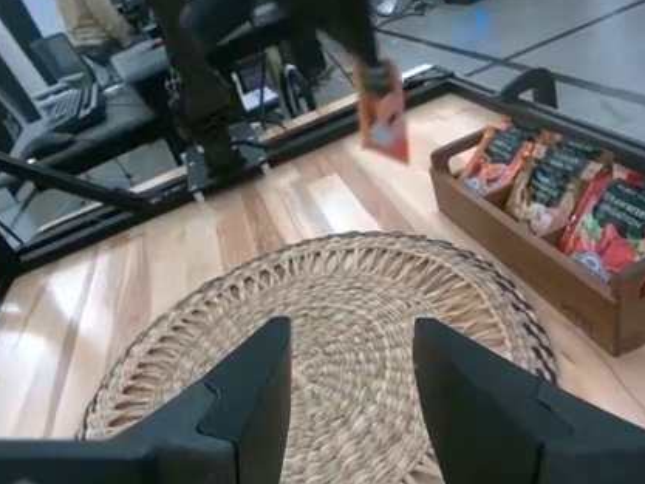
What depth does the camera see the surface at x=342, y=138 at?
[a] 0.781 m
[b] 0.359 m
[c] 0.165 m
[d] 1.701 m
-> [a]
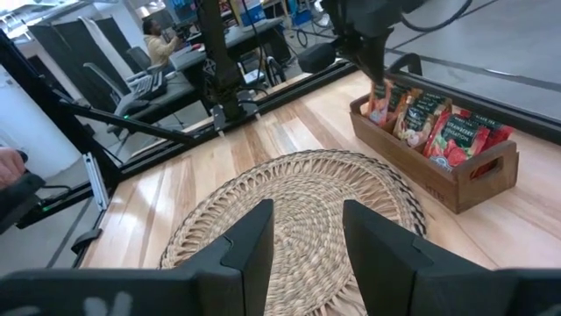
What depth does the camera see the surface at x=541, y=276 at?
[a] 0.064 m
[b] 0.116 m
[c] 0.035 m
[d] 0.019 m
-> [c]
